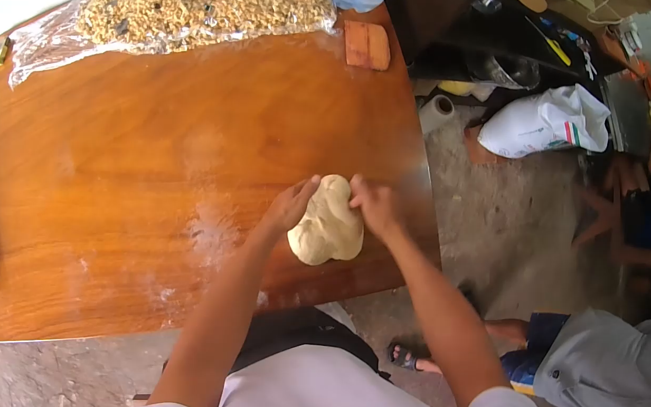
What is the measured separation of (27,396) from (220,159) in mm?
1869

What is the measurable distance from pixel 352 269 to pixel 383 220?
0.707 ft

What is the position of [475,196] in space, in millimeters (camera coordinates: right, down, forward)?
(854, -57, 1711)

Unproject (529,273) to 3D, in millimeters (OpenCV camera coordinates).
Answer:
(1333, 398, 1764)

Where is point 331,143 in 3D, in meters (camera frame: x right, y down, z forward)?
(0.014, -0.133, 0.707)

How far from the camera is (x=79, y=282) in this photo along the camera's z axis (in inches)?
21.15

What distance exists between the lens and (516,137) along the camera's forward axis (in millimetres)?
1454

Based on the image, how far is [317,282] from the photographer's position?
685 mm

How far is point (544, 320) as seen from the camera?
106.5 centimetres

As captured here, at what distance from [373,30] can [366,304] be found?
121.1cm

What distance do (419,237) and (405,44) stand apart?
0.700 m

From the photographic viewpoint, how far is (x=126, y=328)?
1.865 feet

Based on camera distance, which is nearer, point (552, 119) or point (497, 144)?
point (552, 119)

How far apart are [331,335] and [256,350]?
0.126m

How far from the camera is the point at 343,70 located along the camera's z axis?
729 millimetres

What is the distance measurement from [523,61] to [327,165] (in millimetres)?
1165

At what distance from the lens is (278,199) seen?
1.800 feet

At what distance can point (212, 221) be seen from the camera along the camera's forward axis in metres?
0.635

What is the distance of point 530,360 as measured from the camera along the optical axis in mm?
966
